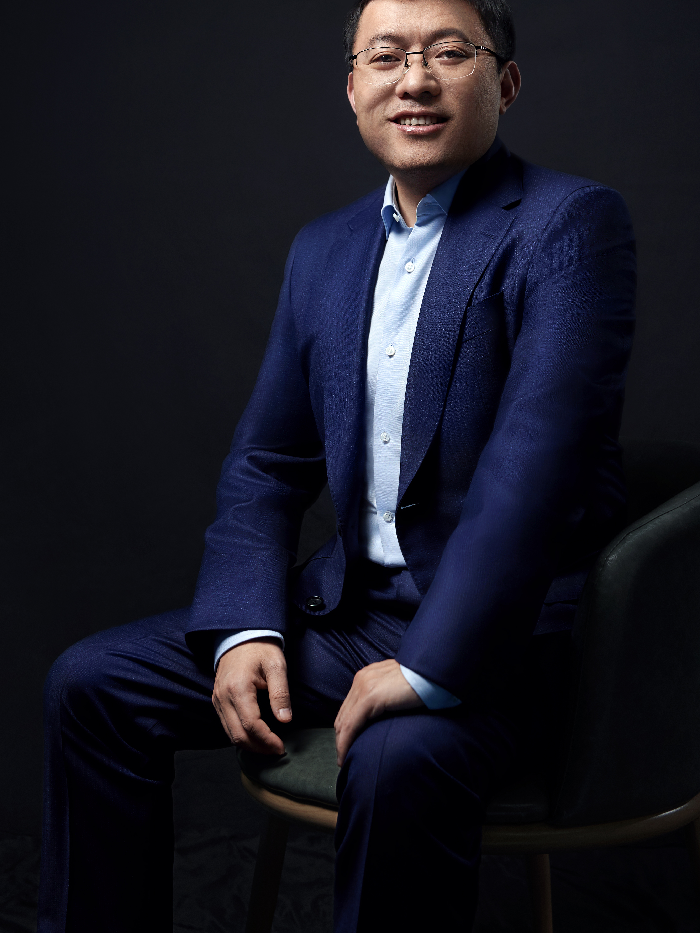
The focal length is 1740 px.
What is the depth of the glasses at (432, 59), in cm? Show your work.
Edges: (353, 65), (496, 54)
Physical size ~ 15.3 cm
Size in the image = sqrt((496 - 353)**2 + (65 - 54)**2) = 143 px
Depth = focal length * physical size / size in the image = 1740 * 15.3 / 143 = 186.2 cm
